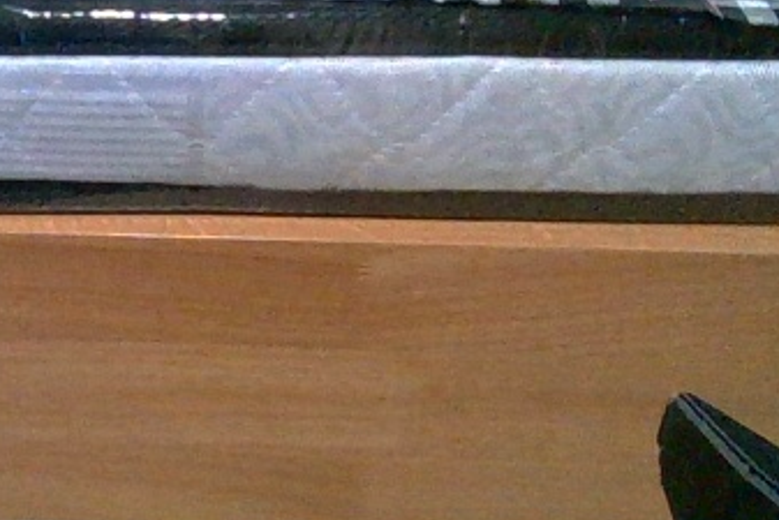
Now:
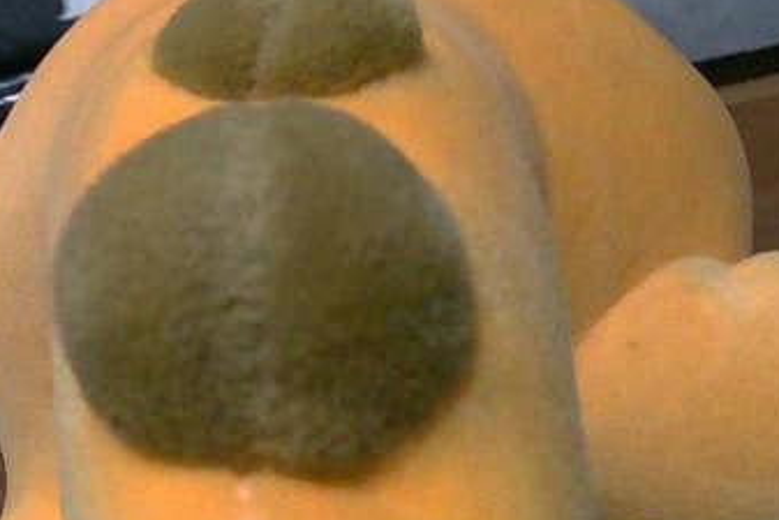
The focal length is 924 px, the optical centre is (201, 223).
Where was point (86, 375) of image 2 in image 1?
moved
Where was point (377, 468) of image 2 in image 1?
moved
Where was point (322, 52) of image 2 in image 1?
moved
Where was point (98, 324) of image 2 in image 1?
moved
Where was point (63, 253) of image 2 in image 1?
moved
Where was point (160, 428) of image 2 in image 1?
moved
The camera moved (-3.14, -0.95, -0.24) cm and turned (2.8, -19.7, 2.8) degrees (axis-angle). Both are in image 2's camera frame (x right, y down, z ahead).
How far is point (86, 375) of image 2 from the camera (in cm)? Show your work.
Match in image 1: it moved, so can't triangulate
Estimated depth: about 5.8 cm
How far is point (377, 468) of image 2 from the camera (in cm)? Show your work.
Match in image 1: it moved, so can't triangulate
Estimated depth: about 5.7 cm
